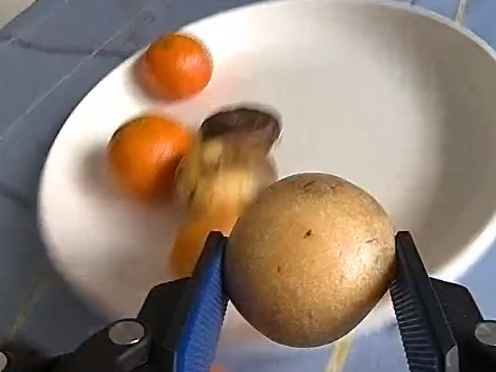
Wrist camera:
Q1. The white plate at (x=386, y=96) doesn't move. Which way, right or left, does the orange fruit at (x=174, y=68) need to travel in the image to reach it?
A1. right

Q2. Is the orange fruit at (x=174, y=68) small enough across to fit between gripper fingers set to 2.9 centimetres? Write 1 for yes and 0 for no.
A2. 0

